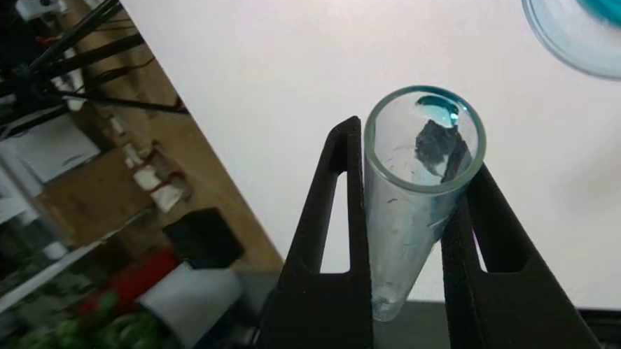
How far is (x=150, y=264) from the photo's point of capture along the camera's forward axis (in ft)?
8.983

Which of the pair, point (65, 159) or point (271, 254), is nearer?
point (271, 254)

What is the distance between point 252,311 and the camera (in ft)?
8.619

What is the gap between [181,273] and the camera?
260.4cm

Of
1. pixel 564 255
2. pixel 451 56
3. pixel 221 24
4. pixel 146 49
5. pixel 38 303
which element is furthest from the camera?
pixel 38 303

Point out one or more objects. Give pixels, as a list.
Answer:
- tilted glass tube (416, 181)

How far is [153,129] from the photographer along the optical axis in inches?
93.38

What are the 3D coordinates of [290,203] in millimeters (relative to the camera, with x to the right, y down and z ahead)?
(-19, 30, 474)

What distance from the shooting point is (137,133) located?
253.2 cm

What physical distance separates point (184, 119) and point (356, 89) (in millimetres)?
1895

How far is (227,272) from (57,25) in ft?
5.055

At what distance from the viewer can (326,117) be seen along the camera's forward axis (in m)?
0.372

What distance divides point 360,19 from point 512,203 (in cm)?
16.4

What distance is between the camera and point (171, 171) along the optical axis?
2.459 meters

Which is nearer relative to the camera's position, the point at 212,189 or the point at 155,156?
the point at 212,189

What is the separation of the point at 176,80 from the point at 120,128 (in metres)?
2.327

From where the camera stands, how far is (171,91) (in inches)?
81.15

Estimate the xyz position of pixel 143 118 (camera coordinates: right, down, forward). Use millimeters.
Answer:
(-843, -289, 2386)
